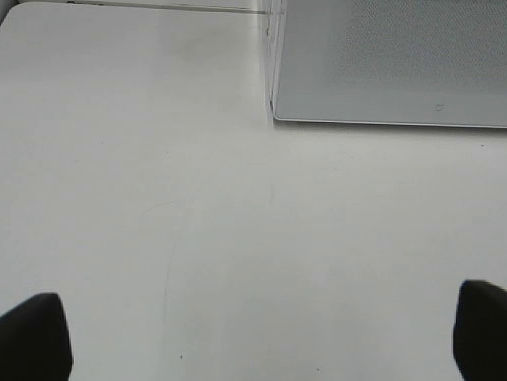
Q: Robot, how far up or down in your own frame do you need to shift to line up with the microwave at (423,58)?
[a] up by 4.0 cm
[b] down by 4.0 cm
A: a
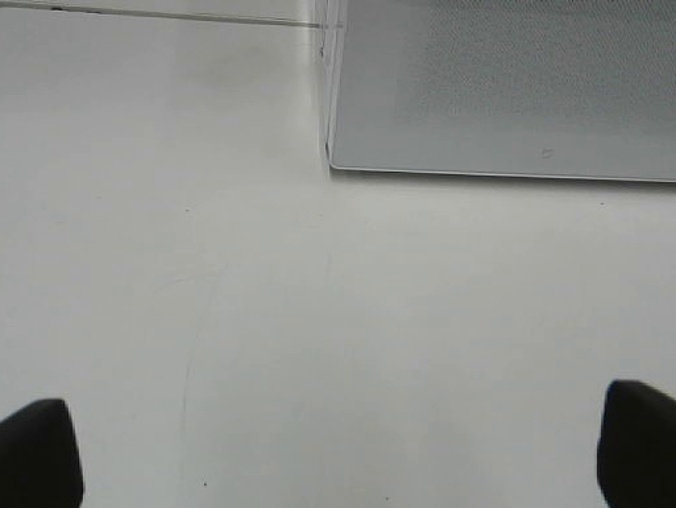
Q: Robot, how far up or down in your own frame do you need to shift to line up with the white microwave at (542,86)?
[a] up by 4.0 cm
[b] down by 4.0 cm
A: a
